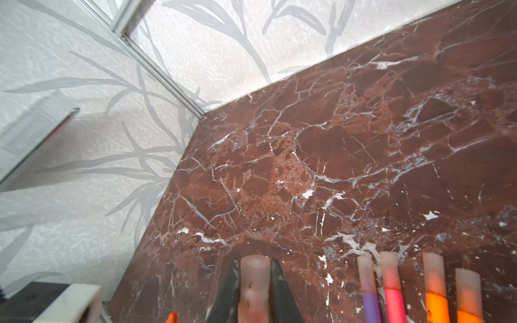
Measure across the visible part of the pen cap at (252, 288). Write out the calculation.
Actual size ≈ 1.1 cm
Edges: (240, 288), (269, 289)
Apparent size = sqrt((269 - 240)^2 + (289 - 288)^2) = 29 px
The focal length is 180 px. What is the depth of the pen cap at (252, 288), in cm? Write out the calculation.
Depth = focal length * actual size / apparent size = 180 * 1.1 / 29 = 6.8 cm
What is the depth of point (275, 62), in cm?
58.1
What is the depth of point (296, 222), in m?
0.31
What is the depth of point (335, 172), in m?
0.31
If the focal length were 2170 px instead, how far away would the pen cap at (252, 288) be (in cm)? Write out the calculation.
Depth = focal length * actual size / apparent size = 2170 * 1.1 / 29 = 82.3 cm
